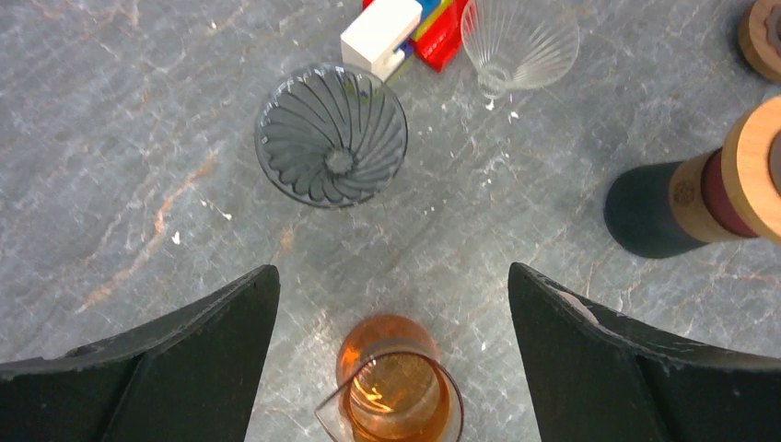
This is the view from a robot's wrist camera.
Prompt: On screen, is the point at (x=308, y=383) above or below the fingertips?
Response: below

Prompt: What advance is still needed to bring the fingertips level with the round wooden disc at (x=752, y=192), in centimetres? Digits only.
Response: 8.3

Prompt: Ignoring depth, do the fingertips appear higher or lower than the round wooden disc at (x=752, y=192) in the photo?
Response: lower

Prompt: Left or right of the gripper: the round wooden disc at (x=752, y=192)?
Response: right

